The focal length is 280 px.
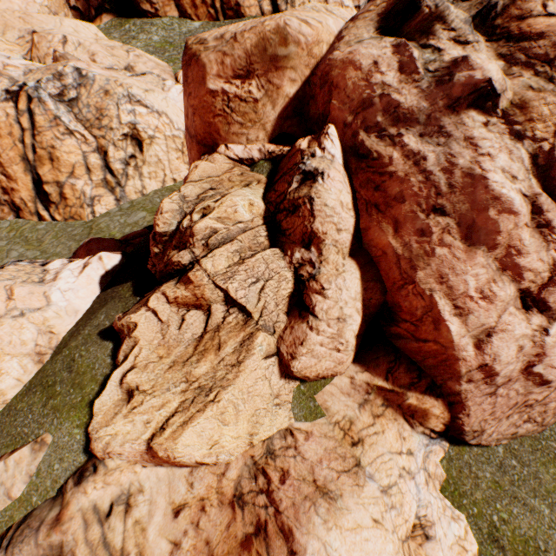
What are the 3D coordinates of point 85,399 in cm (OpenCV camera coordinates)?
(-423, 267, 612)

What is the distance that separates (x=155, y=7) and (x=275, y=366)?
6192cm

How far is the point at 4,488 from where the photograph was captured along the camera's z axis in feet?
17.5

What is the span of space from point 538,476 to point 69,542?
8.67 meters

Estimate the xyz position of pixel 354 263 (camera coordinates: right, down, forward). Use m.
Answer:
(1.66, -0.31, 6.01)

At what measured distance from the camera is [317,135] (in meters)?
6.45

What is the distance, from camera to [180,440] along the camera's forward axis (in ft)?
17.0

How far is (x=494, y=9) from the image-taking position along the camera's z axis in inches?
215

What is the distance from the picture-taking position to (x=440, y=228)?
5121 millimetres

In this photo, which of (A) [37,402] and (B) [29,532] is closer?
(B) [29,532]

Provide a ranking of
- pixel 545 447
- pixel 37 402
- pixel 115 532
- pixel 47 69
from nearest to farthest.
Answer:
1. pixel 115 532
2. pixel 545 447
3. pixel 37 402
4. pixel 47 69

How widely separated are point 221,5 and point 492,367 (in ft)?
200

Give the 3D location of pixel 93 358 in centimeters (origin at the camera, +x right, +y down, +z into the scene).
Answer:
(-442, 192, 665)

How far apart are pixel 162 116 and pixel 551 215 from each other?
2235 cm

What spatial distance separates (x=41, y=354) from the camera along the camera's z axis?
7094 millimetres

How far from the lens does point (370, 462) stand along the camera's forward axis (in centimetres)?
511

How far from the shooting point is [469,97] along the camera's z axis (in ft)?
16.5

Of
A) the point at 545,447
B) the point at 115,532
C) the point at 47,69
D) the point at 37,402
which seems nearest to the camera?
the point at 115,532

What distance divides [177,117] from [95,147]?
6.28m

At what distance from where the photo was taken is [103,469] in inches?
211

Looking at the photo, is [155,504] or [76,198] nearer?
[155,504]

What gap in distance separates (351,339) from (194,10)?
2386 inches

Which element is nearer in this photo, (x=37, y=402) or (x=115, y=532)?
(x=115, y=532)
